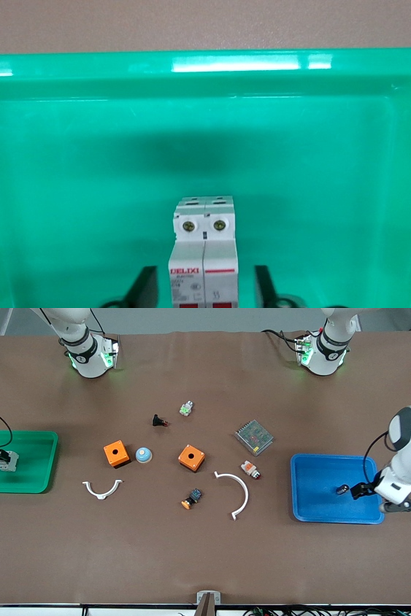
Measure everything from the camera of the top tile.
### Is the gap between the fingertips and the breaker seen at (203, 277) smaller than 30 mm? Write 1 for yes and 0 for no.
1

